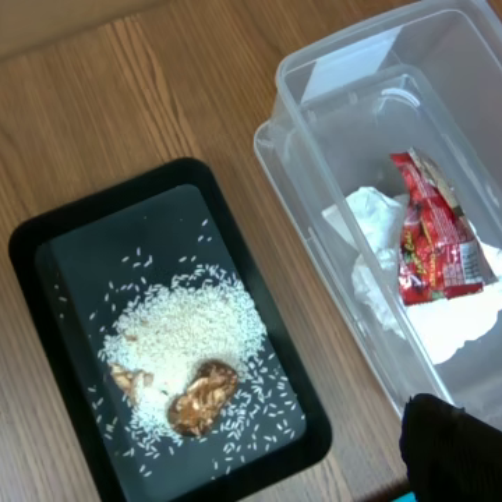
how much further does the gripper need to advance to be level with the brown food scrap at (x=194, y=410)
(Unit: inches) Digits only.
8.4
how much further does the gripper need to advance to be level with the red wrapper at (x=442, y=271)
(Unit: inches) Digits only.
9.7
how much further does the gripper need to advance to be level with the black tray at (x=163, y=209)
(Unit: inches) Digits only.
12.9
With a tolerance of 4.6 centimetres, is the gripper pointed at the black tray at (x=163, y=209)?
Nope.
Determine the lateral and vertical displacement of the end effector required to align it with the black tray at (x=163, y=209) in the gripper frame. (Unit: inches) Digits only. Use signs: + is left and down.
(0.9, 3.1)
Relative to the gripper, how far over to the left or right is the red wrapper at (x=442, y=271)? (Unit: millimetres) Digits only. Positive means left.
-203
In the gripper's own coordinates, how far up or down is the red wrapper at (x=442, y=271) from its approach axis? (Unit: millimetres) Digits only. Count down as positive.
99
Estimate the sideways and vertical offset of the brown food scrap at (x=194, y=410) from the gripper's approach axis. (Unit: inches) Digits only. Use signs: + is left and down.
(-0.2, 8.4)
